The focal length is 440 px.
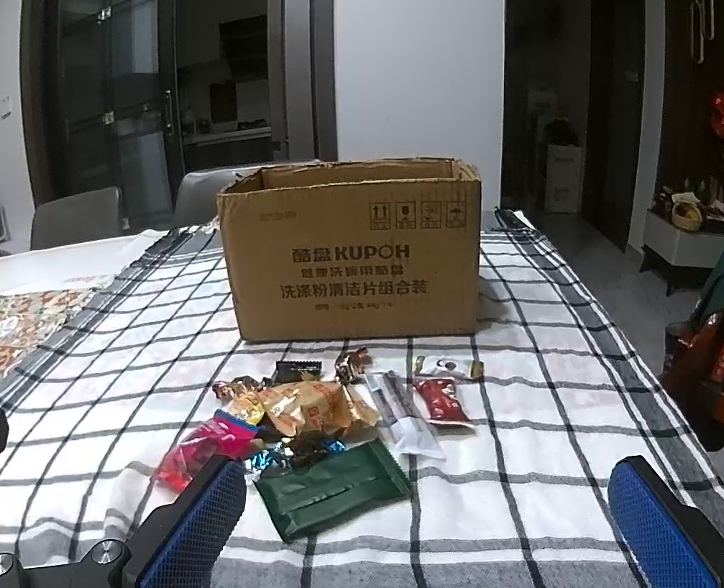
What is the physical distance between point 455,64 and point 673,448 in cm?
145.5

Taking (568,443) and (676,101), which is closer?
(568,443)

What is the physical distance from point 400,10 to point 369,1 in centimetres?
11.1

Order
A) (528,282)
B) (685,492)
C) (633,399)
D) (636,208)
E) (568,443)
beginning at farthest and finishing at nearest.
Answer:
1. (636,208)
2. (528,282)
3. (633,399)
4. (568,443)
5. (685,492)

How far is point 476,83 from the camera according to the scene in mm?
1395

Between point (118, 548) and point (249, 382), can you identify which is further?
point (249, 382)

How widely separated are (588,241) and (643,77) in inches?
48.81

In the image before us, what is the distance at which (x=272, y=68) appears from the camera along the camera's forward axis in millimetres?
1681

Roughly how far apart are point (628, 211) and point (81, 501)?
308.7 centimetres

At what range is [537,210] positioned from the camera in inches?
135.51

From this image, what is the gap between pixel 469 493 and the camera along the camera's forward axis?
9.73 inches

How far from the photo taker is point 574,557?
191 mm

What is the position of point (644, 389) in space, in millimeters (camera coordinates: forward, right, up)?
(311, 235, -78)

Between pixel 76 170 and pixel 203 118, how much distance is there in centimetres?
214.1

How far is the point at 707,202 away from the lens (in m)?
1.950

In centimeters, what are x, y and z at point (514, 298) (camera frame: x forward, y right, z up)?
(48.0, 17.1, -0.4)

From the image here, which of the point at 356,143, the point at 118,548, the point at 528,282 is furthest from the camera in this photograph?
the point at 356,143

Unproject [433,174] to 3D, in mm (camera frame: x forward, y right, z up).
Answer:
(489, 79, 137)

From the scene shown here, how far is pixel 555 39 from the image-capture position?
9.972 ft

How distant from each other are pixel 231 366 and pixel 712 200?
268.6 cm

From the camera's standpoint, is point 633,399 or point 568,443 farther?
point 633,399

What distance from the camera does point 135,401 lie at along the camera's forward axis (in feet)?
1.186

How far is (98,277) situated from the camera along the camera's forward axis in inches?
27.10
